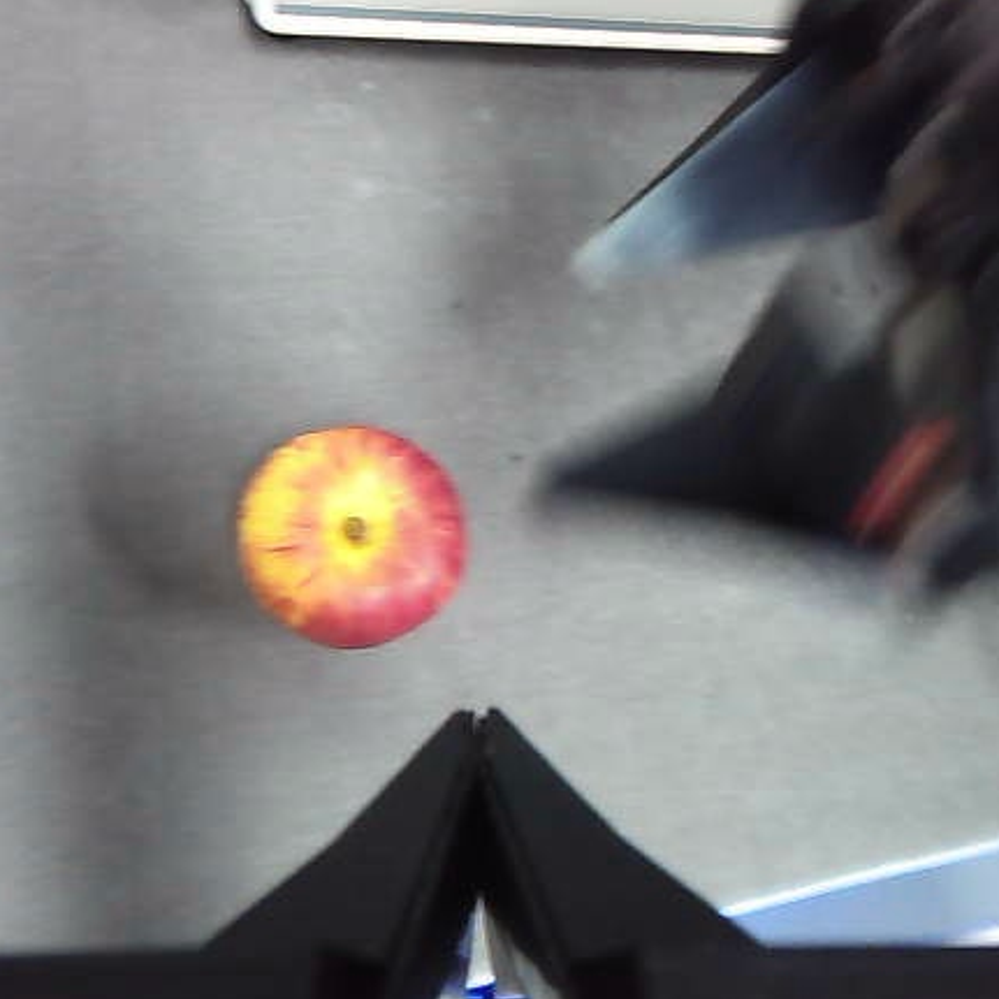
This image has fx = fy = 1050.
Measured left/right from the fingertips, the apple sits 39 mm to the left.
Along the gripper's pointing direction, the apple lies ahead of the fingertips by 193 mm.
